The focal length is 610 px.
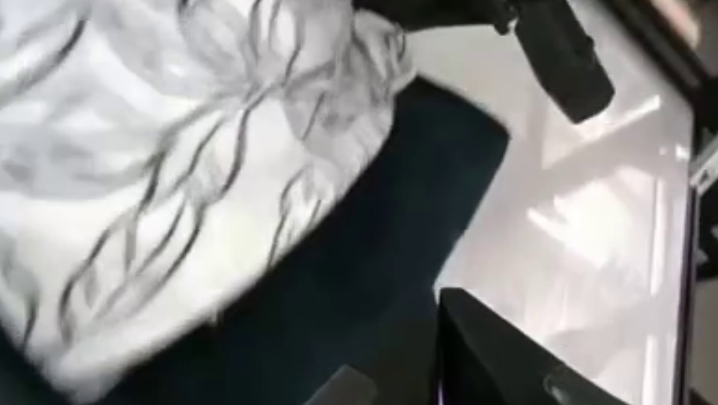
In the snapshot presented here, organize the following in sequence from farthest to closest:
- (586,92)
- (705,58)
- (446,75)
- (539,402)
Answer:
(705,58) → (446,75) → (586,92) → (539,402)

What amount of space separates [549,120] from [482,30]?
87 millimetres

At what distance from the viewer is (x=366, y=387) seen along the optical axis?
68 millimetres

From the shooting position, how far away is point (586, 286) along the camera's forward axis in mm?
414

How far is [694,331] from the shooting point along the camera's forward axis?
1.529 feet

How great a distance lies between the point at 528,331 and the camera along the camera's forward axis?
1.194 feet

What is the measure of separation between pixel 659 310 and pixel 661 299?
1.2cm

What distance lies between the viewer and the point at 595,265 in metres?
0.430

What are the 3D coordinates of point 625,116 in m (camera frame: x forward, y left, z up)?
(0.544, -0.244, 0.078)

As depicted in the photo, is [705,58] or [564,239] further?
[705,58]

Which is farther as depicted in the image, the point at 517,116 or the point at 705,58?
the point at 705,58

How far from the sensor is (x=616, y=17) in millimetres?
614

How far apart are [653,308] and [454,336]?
1.391ft

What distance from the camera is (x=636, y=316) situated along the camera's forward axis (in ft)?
1.418

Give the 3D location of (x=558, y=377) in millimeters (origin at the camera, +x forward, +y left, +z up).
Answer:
(70, -23, -21)

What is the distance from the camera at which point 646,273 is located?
46.3 cm

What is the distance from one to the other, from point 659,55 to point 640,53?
0.024 metres

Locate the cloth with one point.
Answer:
(96, 94)
